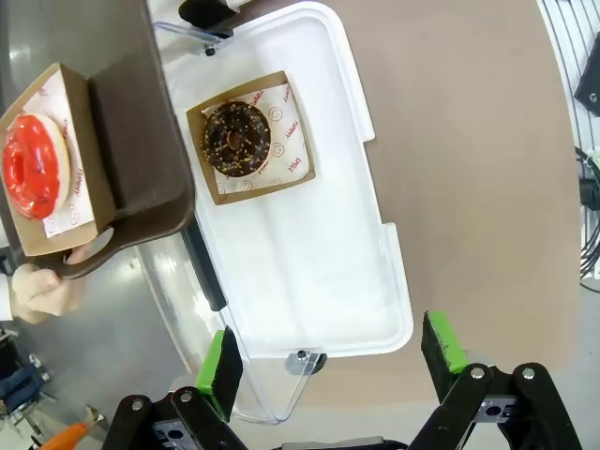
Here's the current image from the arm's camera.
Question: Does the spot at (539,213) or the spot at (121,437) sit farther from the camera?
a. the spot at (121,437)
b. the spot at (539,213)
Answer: b. the spot at (539,213)

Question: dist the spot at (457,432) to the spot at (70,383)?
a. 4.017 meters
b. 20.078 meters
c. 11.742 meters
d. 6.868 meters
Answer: a. 4.017 meters

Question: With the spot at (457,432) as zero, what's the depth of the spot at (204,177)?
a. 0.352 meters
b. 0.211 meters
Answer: a. 0.352 meters

